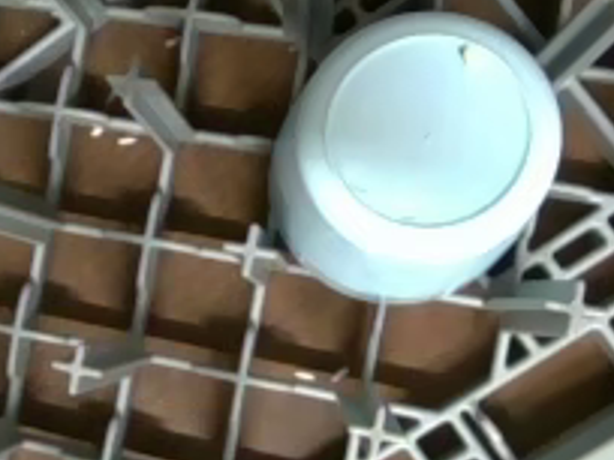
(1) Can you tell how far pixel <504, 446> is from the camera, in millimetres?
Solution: ~315 millimetres
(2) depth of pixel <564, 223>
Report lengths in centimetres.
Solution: ~32 centimetres
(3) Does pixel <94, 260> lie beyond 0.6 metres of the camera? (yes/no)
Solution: no
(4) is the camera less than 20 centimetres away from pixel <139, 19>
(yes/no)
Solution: no
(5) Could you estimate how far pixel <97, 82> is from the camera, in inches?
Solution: ~13 inches
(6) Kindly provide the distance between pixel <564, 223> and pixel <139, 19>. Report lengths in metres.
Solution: ~0.15 metres
